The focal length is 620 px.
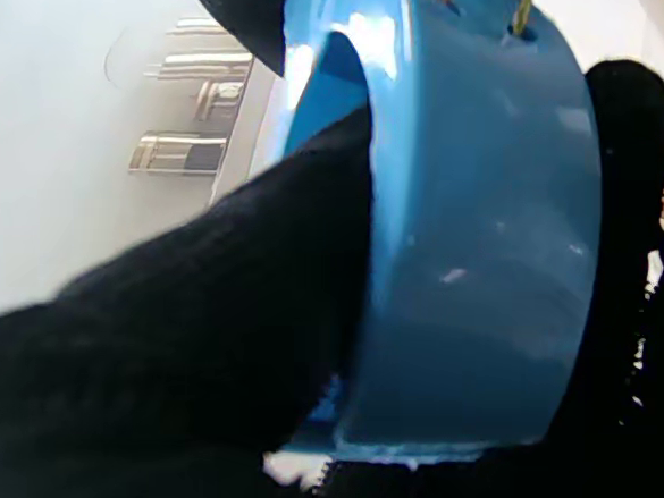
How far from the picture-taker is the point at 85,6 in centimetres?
100.0

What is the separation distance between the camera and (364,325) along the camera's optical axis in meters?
0.083

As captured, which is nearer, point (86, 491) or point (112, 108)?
point (86, 491)

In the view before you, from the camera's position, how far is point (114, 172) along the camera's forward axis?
2.770 feet

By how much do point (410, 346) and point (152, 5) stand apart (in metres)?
0.989

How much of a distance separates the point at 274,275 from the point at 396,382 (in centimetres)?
2.4

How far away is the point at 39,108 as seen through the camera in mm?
929

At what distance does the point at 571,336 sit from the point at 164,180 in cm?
77.5

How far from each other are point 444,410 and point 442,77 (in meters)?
0.045

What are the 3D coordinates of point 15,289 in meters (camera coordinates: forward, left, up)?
(0.811, 0.348, -0.046)

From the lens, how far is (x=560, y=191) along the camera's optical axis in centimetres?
8.0

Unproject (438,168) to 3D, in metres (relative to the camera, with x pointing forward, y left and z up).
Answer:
(0.078, -0.014, 0.010)

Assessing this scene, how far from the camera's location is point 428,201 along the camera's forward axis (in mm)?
78

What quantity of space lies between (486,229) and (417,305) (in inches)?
0.53

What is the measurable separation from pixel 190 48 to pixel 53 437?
2.987 ft

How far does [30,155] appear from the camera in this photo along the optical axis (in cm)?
89.5

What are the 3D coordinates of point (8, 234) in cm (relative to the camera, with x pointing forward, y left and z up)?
(84.9, 37.2, 1.9)

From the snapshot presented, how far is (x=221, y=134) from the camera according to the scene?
2.697 ft

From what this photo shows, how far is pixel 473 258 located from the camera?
0.261 feet
